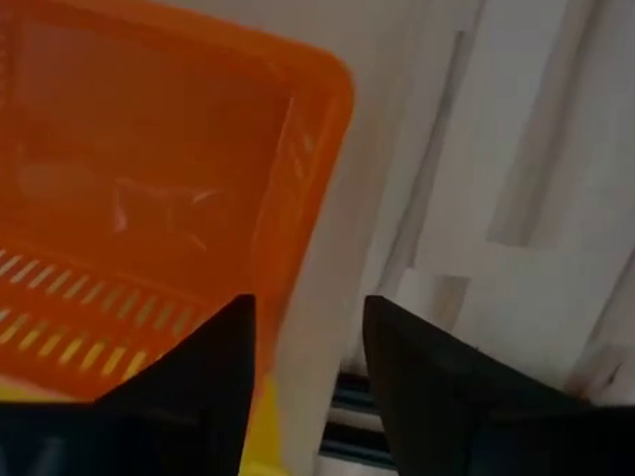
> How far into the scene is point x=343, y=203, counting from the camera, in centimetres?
16 cm
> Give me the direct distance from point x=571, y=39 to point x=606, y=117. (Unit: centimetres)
5 cm
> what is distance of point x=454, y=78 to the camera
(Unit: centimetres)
28 cm
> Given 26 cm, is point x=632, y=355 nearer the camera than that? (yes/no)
no
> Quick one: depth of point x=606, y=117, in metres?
0.28 m
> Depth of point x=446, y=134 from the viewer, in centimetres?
29 cm
